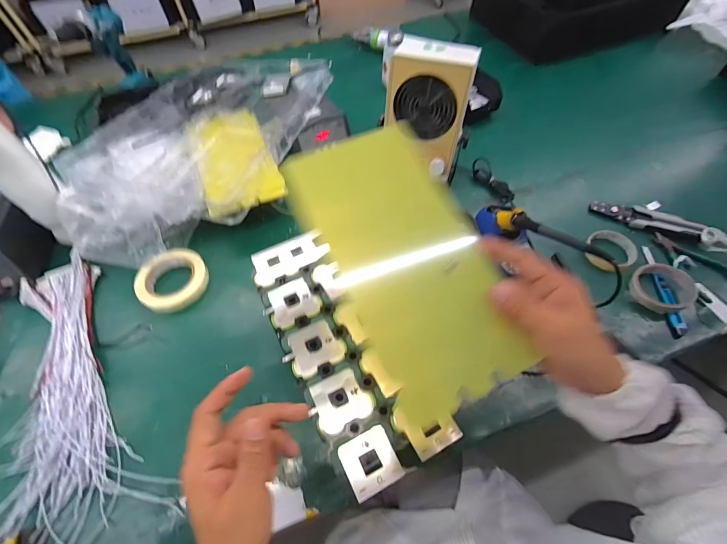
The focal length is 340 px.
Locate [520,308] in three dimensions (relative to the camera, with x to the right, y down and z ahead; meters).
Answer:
(0.135, 0.031, 0.291)

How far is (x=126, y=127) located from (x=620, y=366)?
898mm

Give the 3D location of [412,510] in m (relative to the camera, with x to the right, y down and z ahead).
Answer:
(0.076, 0.368, 0.520)

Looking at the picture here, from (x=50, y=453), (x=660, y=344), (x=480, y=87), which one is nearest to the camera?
(x=50, y=453)

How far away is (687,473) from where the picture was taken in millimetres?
303

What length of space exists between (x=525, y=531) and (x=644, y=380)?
31.9 cm

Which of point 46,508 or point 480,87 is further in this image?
point 480,87

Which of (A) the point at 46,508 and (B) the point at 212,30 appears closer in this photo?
(A) the point at 46,508

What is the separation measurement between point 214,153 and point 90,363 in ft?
1.372

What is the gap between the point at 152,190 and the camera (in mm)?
555

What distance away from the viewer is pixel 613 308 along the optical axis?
1.827 ft

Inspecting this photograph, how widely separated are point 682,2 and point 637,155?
1.477ft

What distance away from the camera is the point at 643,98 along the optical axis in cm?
96.6

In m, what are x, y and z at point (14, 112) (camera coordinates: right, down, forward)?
(-0.847, -0.389, 0.820)

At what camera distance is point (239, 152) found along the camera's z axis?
677 millimetres

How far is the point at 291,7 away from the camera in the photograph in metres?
2.251

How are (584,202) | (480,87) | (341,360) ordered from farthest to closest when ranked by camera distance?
1. (480,87)
2. (584,202)
3. (341,360)

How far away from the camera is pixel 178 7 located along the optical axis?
2.135 meters

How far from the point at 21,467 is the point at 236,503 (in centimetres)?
42.6

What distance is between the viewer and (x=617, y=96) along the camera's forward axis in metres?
0.998

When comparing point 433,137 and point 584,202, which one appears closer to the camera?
point 433,137

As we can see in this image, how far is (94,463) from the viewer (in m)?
0.444

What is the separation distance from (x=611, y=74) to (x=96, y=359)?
4.744 ft
